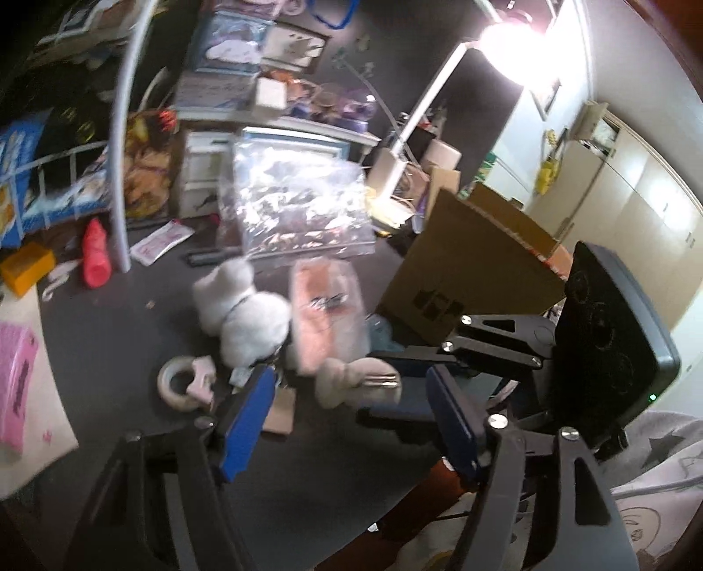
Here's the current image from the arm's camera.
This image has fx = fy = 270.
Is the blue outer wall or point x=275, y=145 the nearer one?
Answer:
I'd need a view that shows the blue outer wall, and this one doesn't.
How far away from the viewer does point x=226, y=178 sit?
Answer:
0.279 meters
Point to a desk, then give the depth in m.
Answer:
x=132, y=334, 0.179 meters
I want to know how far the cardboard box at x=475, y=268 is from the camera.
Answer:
0.239 meters
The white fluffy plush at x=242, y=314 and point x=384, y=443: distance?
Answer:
0.156 meters
